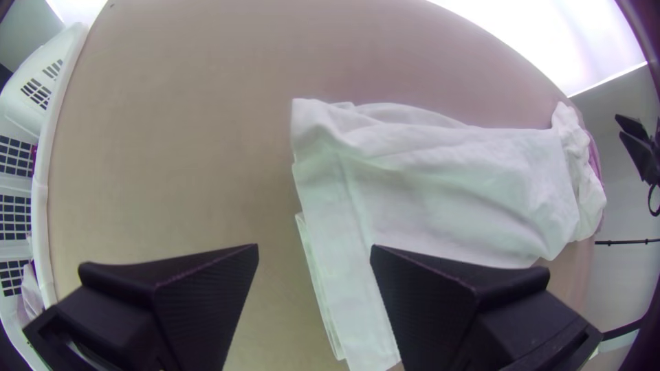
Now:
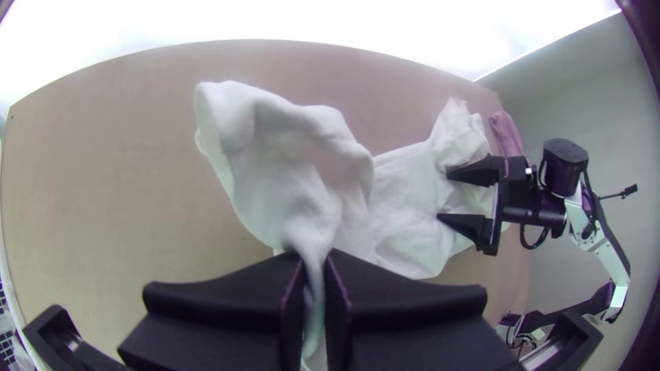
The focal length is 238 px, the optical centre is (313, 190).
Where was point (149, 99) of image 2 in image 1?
[329, 8]
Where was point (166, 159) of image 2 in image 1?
[354, 65]
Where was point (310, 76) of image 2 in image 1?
[471, 45]
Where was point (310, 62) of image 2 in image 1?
[468, 34]
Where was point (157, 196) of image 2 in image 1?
[341, 98]
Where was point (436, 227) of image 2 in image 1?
[559, 210]
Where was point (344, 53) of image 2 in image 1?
[488, 36]
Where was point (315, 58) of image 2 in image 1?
[471, 32]
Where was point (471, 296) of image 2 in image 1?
on the gripper
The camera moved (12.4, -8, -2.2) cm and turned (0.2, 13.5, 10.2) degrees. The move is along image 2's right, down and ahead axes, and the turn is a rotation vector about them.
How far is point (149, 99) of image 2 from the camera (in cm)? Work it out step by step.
Match in image 1: (329, 8)
Lens distortion: too large to triangulate
Estimated depth: about 20.8 cm
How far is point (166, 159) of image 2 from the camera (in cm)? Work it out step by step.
Match in image 1: (354, 65)
Lens distortion: too large to triangulate
Estimated depth: about 21.0 cm
